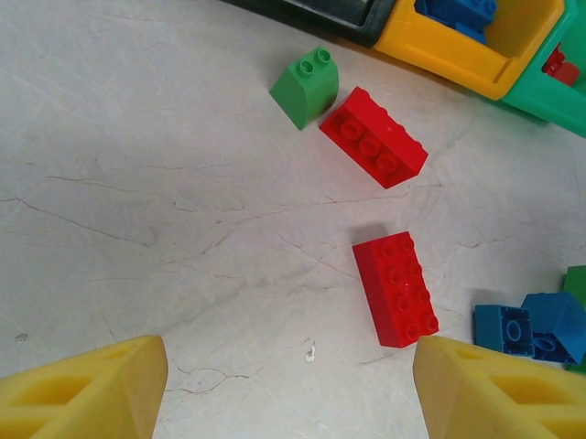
A sideways reach starts at the green brick at (304, 91) and ends at the blue lego at (501, 326). Which image direction is that, left or right?
right
To move the green brick at (304, 91) onto the spot of the blue lego at (501, 326) by the shortest path, which way does it go in the image, left or right?
right
